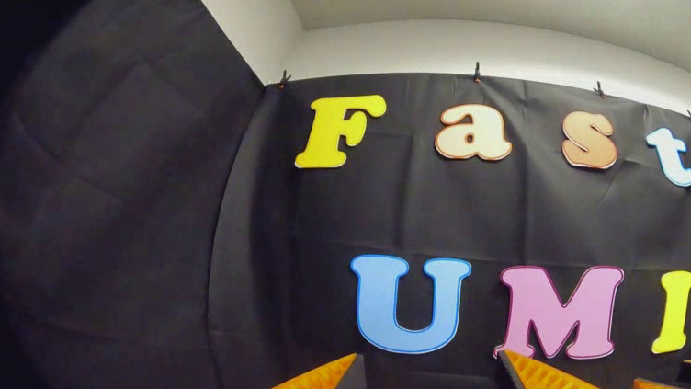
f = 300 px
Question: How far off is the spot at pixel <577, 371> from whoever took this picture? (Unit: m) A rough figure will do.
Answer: 0.44

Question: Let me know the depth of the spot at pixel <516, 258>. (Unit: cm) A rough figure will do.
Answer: 66

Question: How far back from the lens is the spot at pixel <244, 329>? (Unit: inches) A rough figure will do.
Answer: 31

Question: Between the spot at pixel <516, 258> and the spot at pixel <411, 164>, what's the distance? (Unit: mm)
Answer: 443

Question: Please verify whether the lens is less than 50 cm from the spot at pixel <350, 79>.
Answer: nope

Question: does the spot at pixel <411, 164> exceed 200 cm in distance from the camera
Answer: nope

